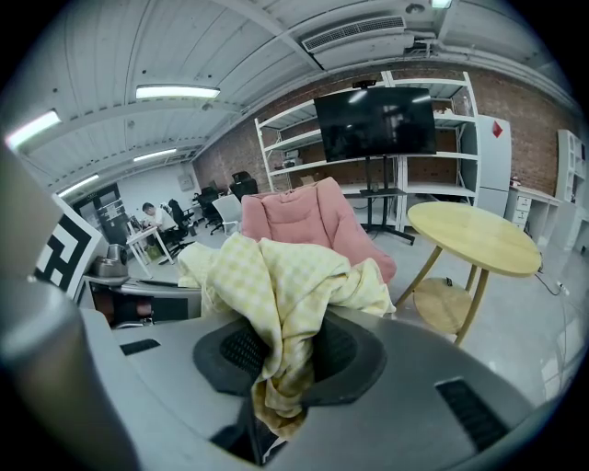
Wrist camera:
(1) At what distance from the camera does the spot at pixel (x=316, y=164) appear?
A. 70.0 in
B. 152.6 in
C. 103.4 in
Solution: A.
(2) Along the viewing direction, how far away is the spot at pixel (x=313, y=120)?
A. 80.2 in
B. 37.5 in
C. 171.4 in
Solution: A.
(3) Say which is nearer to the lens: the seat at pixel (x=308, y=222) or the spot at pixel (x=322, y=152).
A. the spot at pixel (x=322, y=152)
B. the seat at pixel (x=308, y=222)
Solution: B.
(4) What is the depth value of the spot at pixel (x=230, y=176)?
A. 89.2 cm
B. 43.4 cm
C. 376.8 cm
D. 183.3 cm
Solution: C.
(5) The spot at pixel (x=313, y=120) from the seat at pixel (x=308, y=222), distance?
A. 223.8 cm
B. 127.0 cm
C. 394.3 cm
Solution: A.
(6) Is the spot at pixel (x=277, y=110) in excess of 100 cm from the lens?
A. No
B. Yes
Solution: B.
